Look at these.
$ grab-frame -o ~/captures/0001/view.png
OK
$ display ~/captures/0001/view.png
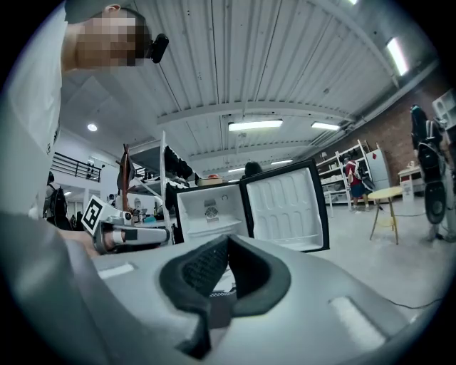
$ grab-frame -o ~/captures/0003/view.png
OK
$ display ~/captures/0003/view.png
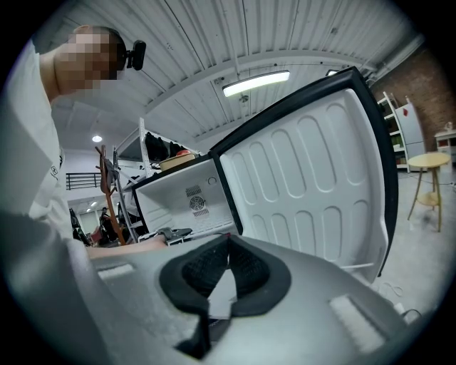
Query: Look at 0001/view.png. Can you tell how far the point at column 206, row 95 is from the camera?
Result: 1.56 m
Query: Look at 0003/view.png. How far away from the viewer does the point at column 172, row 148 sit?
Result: 1.15 m
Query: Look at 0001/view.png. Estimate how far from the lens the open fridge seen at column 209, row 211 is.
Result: 0.80 m
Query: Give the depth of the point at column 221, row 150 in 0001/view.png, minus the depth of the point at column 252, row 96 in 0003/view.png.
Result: 1.60 m
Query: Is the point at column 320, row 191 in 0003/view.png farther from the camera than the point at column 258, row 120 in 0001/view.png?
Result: no
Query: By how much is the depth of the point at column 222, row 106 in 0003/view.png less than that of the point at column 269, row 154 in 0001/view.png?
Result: 1.98 m
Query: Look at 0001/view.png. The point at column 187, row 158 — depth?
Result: 3.66 m
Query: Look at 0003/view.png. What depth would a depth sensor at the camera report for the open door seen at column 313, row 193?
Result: 0.18 m
